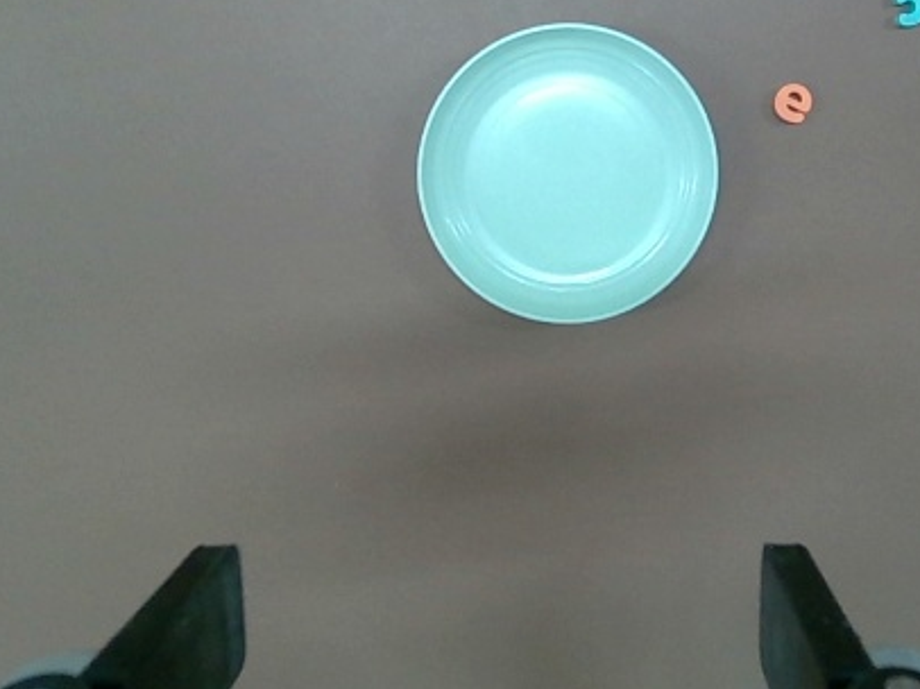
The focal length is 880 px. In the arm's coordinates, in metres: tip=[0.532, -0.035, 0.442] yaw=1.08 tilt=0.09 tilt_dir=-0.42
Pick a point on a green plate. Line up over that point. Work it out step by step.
Green plate: pixel (565, 159)
Going straight down, the gripper lands at: (540, 209)
Gap right in the picture: about 0.017 m
Gap up in the picture: about 0.033 m
Picture right, in the arm's axes = (cos(yaw), sin(yaw)) = (cos(1.08), sin(1.08)) = (0.471, 0.882)
Picture up, in the arm's axes = (-sin(yaw), cos(yaw)) = (-0.882, 0.471)
Move = gap right * picture right + gap up * picture up = 0.017 * (0.471, 0.882) + 0.033 * (-0.882, 0.471) = (-0.021, 0.031) m
Target = tip + move = (0.532, -0.035) + (-0.021, 0.031) = (0.511, -0.004) m
Length of the move = sqrt((-0.021)^2 + 0.031^2) = 0.037 m
Lined up before moving (within 0.02 m)? 0.037 >= 0.02, so no
